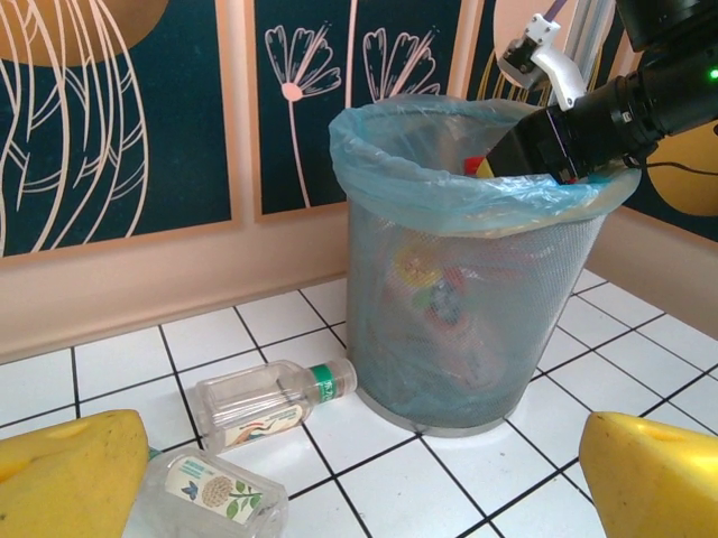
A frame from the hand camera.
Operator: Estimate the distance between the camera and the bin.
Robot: About 33.7 centimeters
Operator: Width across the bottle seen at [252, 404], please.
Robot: About 6.8 centimeters
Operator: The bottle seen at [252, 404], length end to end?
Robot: About 16.5 centimeters
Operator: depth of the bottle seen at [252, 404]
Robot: About 41.0 centimeters
